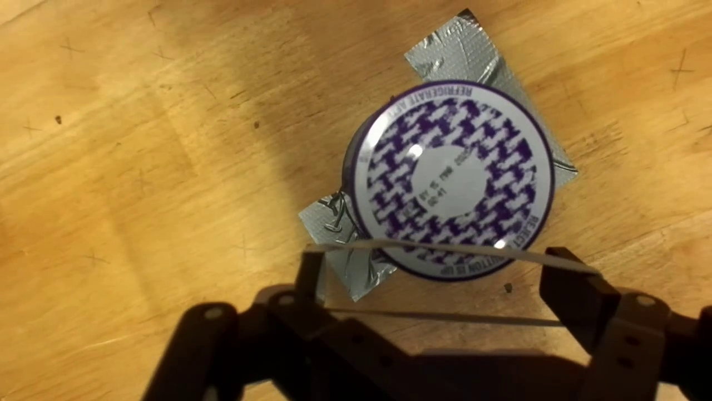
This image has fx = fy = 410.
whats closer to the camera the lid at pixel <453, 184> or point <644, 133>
The lid at pixel <453, 184>
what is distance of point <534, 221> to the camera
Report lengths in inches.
5.3 inches
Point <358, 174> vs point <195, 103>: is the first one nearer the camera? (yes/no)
Yes
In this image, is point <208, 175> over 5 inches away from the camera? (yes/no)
Yes
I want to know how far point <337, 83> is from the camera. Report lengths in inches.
10.6 inches
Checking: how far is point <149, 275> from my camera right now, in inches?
11.4 inches
